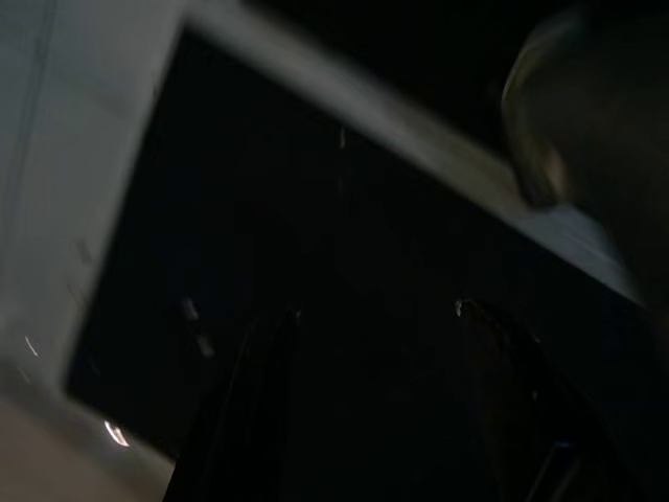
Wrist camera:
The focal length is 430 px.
(1) how much further is the surface at (476, 312) than the surface at (574, 473) from the cam
In centimeters, please.
Solution: The surface at (476, 312) sits 3.3 centimeters further back.
(2) Report the depth value at the surface at (257, 383). In centimeters, please.
Solution: The camera is 7.4 centimeters from the surface at (257, 383).
(3) Does the camera see the surface at (261, 341) at a greater distance than the surface at (355, 158)?
Solution: No
(4) I want to know how far the surface at (571, 465) is from the camera. In centimeters, please.
Solution: Its depth is about 6.4 centimeters.
(5) From the camera, how far is the surface at (543, 476) (centimeters)?
Solution: That's 6.9 centimeters.
(6) Give the 3D distance separating the surface at (574, 473) and the surface at (571, 465). In centimeters, please.
Solution: It comes to 0.1 centimeters.
